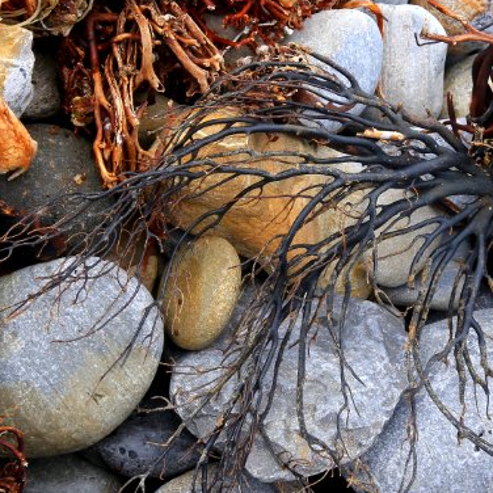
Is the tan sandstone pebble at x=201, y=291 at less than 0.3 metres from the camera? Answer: No.
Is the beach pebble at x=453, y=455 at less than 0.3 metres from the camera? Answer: No.
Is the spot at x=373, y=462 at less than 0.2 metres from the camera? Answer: No.
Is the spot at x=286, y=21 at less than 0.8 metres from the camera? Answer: Yes.
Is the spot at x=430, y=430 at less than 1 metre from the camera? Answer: Yes.
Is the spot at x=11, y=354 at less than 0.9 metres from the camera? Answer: Yes.
